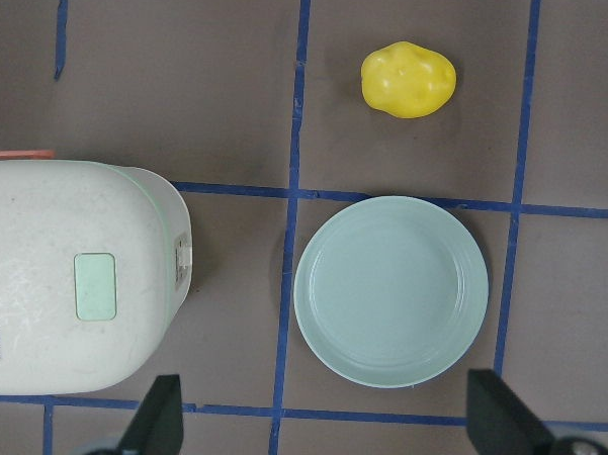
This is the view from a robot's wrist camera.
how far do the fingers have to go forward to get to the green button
15.0 cm

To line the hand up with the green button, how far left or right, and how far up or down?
13.9 cm to the left and 0.9 cm up

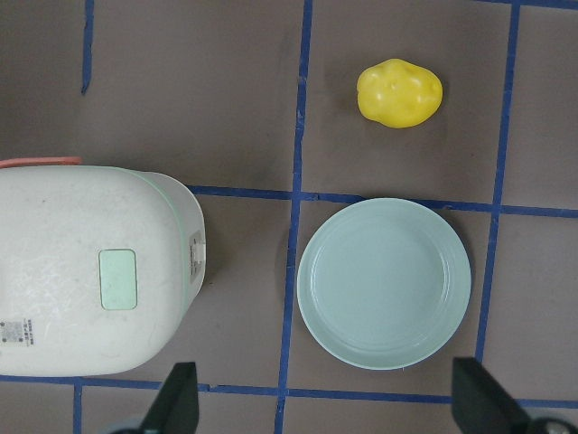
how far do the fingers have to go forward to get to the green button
14.8 cm

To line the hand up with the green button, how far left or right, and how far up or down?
13.9 cm to the left and 1.2 cm up

